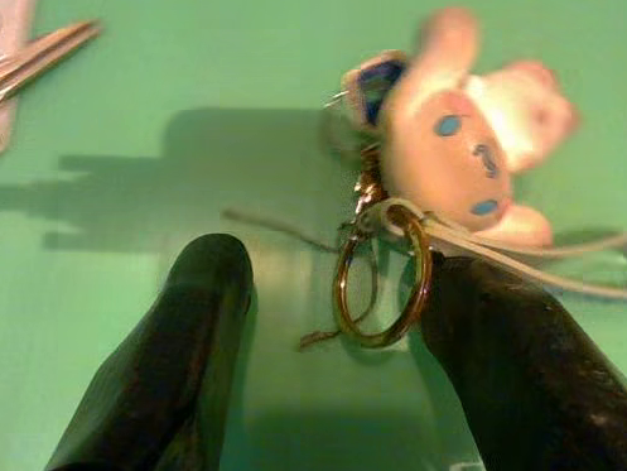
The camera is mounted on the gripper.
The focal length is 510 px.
Where along the depth axis is the spot at [246, 408], counting from the camera? A rough figure will do. Say it as you would aloud.
Four inches
From the camera, how far is the spot at [408, 445]? A rough figure will do. Say it as you would aloud.
Four inches
Is the spot at [71, 67] set back farther from the camera than the spot at [476, 264]?
Yes
